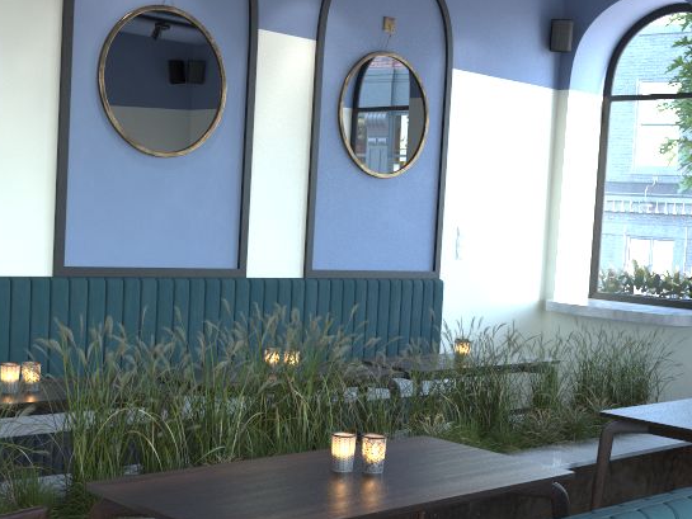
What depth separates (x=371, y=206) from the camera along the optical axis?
7.74 meters

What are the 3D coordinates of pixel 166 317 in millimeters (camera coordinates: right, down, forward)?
(-1037, 341, 6566)

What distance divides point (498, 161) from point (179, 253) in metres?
2.98

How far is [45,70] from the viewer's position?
604 cm

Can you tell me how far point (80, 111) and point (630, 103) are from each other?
15.7 ft

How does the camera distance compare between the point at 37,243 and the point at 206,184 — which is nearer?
the point at 37,243

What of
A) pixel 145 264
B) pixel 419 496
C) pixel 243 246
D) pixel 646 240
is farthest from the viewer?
pixel 646 240

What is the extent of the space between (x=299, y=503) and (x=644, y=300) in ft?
20.9

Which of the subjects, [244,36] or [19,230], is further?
[244,36]

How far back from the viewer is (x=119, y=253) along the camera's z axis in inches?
253

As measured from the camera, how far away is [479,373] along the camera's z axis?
5488mm

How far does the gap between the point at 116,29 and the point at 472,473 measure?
3692mm

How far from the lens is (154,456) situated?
4.14 meters

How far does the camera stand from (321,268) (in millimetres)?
7463

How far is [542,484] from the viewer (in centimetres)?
362

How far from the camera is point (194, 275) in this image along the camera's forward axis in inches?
266

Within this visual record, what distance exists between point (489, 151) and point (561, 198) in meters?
0.88

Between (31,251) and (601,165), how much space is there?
5.06 metres

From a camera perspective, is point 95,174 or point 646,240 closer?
point 95,174

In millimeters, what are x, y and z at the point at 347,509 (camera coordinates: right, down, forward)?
(4, 697, 3114)

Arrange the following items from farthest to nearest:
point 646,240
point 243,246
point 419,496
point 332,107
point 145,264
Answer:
point 646,240, point 332,107, point 243,246, point 145,264, point 419,496

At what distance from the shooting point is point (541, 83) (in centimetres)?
892

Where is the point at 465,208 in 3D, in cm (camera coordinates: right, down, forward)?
(89, -38, 840)
